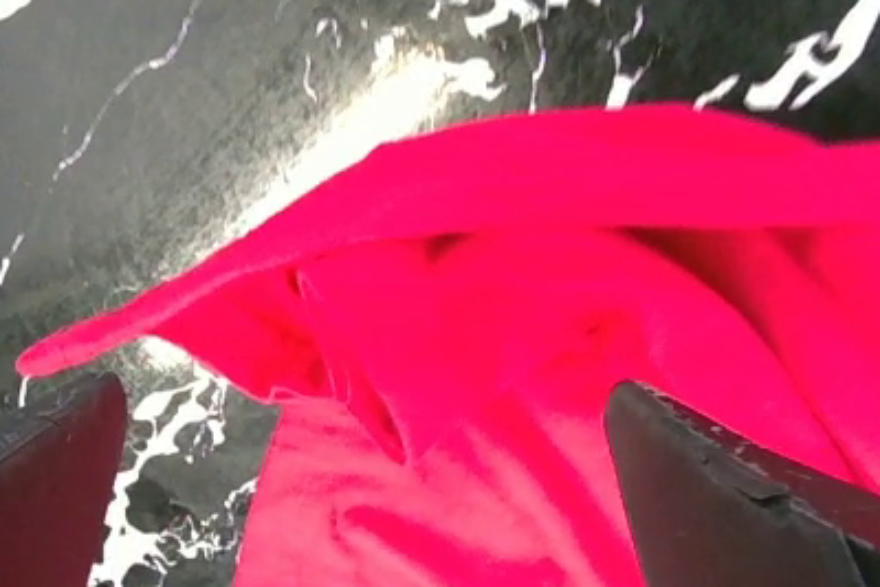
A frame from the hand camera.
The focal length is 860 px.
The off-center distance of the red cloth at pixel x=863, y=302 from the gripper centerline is 130 mm right.
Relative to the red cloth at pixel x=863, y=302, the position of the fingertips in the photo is lower.
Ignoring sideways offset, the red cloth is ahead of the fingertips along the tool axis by 63 mm.
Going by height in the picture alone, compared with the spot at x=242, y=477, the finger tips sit higher.
